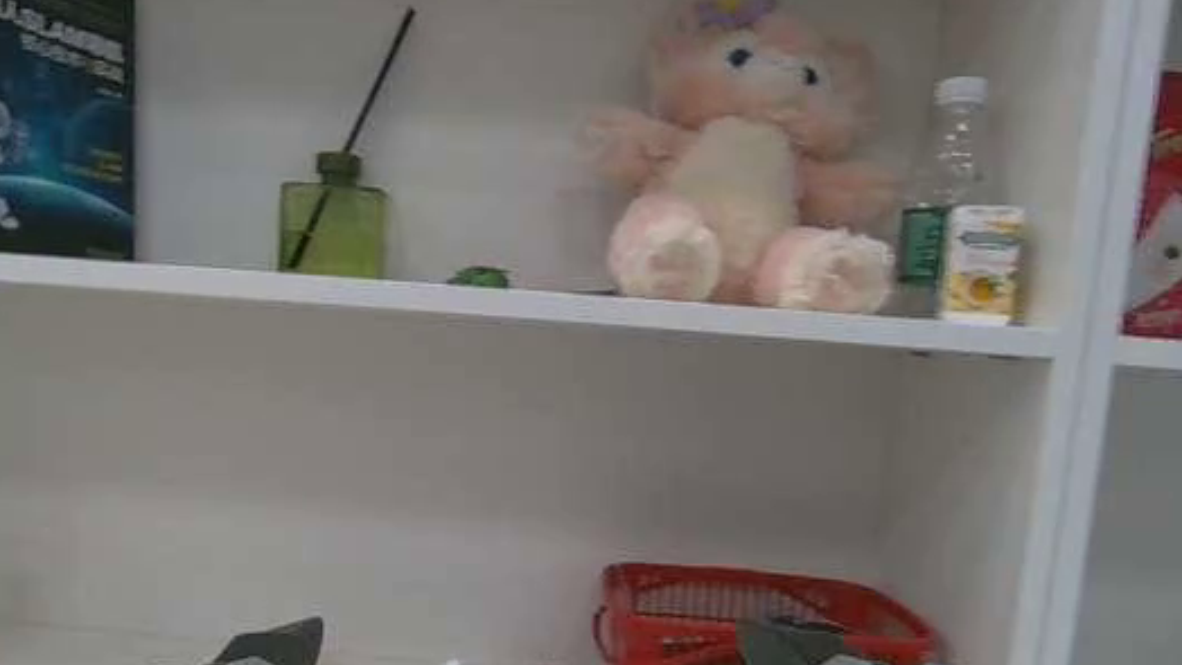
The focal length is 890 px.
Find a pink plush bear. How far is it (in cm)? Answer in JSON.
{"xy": [745, 215], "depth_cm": 65.1}
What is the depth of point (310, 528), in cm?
83.4
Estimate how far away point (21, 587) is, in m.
0.86
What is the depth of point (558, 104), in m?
0.78
